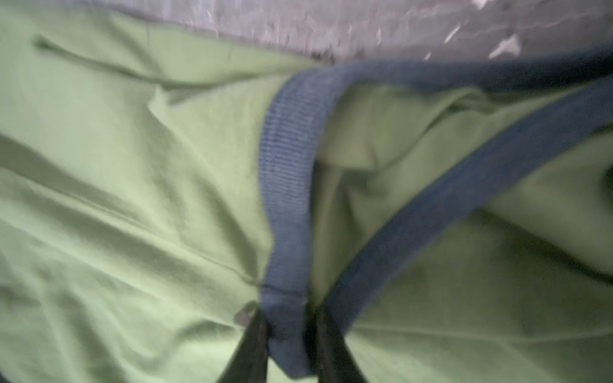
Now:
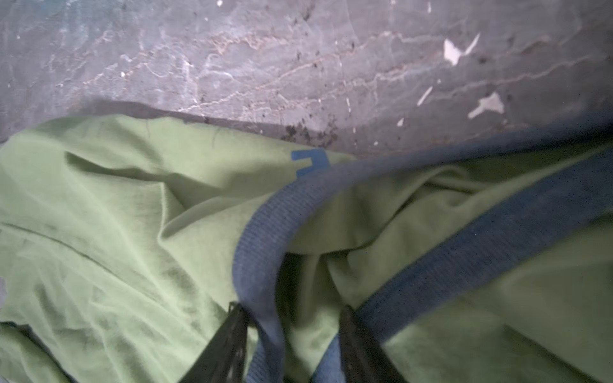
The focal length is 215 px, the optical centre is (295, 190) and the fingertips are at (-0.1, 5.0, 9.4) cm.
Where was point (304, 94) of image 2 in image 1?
[334, 20]
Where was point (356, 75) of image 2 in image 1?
[390, 8]
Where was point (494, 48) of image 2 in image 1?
out of view
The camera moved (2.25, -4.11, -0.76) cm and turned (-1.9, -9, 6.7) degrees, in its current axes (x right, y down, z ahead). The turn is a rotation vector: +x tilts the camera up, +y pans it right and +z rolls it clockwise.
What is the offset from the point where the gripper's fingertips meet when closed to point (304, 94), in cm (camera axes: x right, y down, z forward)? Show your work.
Match in image 1: (334, 20)
Lens distortion: small
Without the rotation = (334, 20) rotated by (1.9, 9, -6.7) degrees = (349, -4)
Disparity in y = -4 - 94 = -98 px
Pixels from centre = -4 - 190 = -194 px
Depth = (focal length * move down - pixels from centre * move ahead) / disparity = (215 * (-4.11) - (-194) * (-0.76)) / (-98) = (-883.65 - 147.44) / (-98) = -1031.09 / (-98) = 10.5 cm
Right of the camera ~ 0.4 cm
Down from the camera ~ -4.4 cm
Offset = (right, down, depth) - fingertips = (0.4, -4.4, 10.5) - (-0.1, 5.0, 9.4) = (0.5, -9.4, 1.1) cm
Between the fingers? no
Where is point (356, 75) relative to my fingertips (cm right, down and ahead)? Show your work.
Match in image 1: (390, 8)
Lens distortion: small
Without the rotation = (390, 8) rotated by (1.9, 9, -6.7) degrees = (412, -33)
Disparity in y = -33 - 75 = -108 px
Pixels from centre = -33 - 190 = -223 px
Depth = (focal length * move down - pixels from centre * move ahead) / disparity = (215 * (-4.11) - (-223) * (-0.76)) / (-108) = (-883.65 - 169.48) / (-108) = -1053.13 / (-108) = 9.8 cm
Right of the camera ~ 2.8 cm
Down from the camera ~ -4.9 cm
Offset = (right, down, depth) - fingertips = (2.8, -4.9, 9.8) - (-0.1, 5.0, 9.4) = (2.9, -9.9, 0.4) cm
Between the fingers? no
